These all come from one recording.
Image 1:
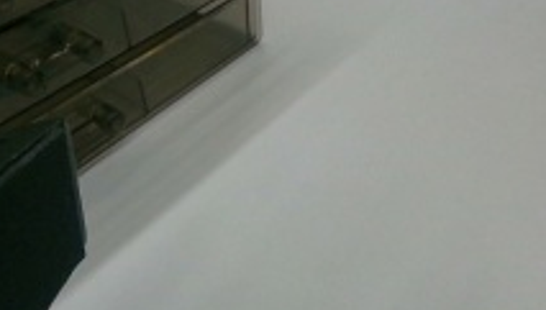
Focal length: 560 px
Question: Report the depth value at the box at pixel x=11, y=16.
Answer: 18.7cm.

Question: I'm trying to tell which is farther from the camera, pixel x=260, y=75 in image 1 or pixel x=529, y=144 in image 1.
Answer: Pixel x=260, y=75 in image 1.

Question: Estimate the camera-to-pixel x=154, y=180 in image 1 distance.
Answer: 23.4cm.

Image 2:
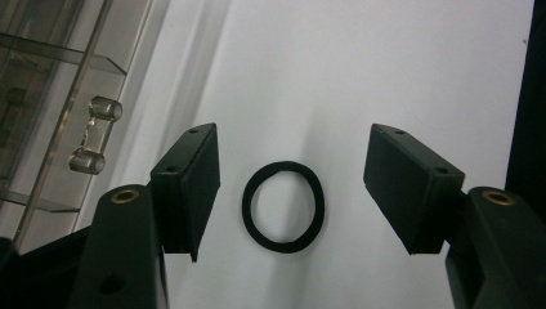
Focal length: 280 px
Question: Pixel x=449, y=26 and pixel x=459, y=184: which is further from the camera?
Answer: Pixel x=449, y=26.

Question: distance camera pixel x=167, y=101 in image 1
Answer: 26.6cm.

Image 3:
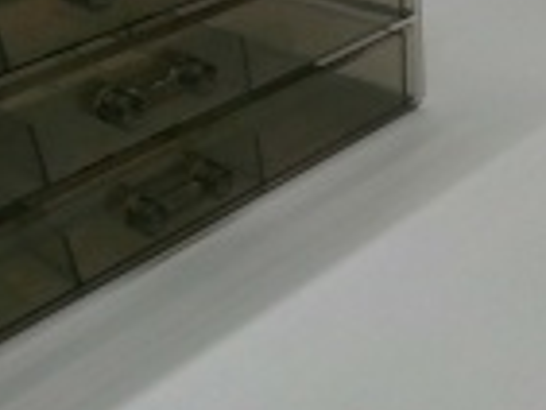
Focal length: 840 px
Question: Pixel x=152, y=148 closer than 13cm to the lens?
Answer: No.

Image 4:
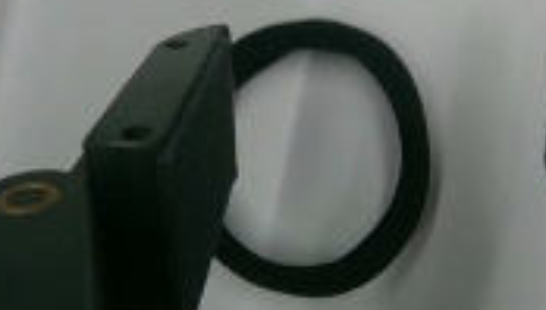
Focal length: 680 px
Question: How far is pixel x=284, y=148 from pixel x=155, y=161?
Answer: 5.3cm.

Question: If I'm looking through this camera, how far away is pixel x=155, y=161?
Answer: 7.4cm.

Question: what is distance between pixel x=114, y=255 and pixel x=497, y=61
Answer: 7.7cm.

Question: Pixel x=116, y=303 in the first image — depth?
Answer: 19.2cm.

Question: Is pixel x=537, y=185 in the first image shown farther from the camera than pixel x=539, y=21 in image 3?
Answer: No.

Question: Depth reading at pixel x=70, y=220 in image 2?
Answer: 16.3cm.

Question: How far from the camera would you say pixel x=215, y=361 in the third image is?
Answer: 21.9cm.

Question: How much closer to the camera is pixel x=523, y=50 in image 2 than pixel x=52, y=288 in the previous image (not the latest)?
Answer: 8.0cm.

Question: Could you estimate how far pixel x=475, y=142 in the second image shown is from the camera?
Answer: 15.2cm.

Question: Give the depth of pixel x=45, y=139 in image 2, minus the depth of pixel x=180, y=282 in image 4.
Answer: 9.6cm.

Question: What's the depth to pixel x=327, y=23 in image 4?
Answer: 12.2cm.

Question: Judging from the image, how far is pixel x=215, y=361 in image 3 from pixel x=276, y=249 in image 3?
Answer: 5.1cm.

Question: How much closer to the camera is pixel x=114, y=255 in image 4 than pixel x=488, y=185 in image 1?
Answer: 15.0cm.

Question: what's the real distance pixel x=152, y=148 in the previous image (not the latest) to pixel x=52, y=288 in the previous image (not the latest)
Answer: 4.9cm.

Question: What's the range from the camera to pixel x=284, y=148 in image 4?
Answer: 12.5cm.

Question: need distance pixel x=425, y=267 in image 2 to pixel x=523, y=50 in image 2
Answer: 13.6cm.

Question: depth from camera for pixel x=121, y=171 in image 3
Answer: 24.2cm.

